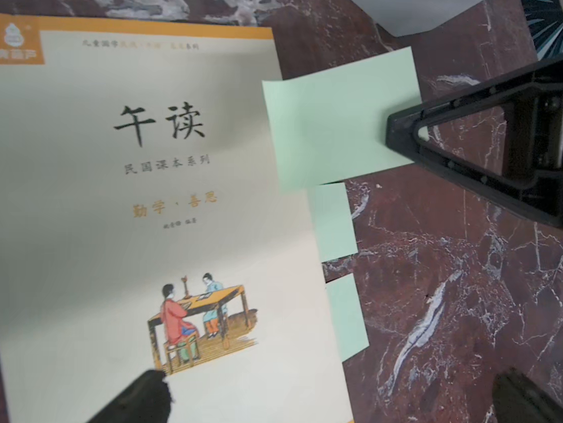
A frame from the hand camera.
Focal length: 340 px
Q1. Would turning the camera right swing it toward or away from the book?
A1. Away from

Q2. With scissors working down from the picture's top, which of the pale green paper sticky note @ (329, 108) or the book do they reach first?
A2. The pale green paper sticky note

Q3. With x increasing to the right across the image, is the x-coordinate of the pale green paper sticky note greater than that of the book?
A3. Yes

